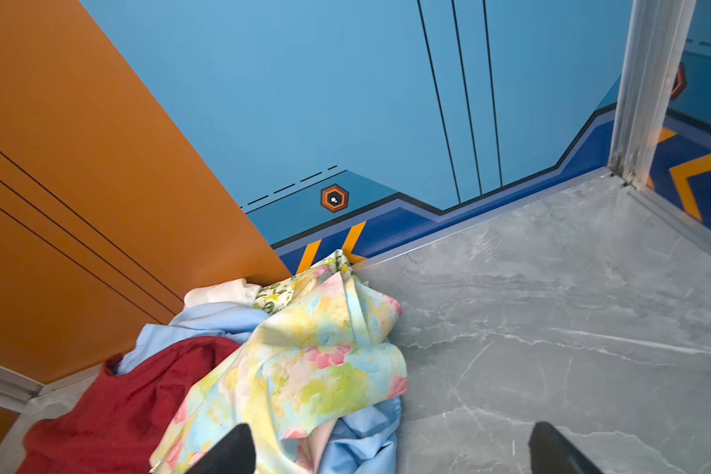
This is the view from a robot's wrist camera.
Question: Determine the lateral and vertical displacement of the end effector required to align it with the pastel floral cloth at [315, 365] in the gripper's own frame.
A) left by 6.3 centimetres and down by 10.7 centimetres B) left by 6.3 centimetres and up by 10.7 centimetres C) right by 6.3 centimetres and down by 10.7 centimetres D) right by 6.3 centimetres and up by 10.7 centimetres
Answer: A)

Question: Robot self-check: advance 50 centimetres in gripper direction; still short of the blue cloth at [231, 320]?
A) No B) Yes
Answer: A)

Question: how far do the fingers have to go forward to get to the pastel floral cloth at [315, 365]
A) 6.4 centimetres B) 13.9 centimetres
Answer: B)

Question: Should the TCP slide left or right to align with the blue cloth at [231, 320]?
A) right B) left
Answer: B)

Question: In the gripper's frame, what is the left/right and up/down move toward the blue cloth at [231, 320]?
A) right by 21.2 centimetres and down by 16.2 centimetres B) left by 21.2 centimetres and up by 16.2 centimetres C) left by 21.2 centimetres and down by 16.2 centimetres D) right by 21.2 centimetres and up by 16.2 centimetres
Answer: C)

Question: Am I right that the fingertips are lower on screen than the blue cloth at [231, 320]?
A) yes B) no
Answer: A)

